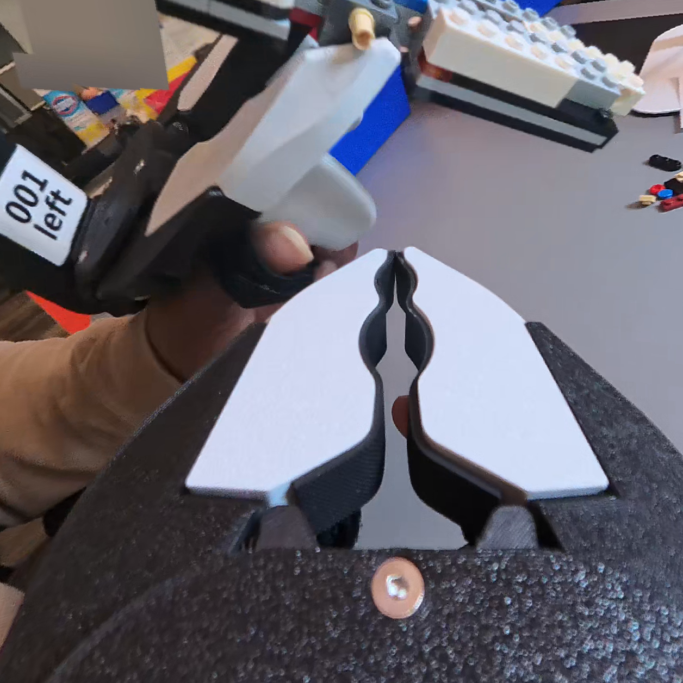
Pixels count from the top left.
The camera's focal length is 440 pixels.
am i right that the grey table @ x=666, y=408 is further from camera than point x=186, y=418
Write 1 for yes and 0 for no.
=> 1
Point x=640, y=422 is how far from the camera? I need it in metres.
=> Around 0.070 m.
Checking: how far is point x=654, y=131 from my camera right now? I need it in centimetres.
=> Around 29.2 cm.
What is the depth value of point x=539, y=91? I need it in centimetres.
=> Around 10.2 cm.
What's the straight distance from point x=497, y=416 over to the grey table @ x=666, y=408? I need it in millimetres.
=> Around 166 mm.
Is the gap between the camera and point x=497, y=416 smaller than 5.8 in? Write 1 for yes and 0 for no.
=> 1
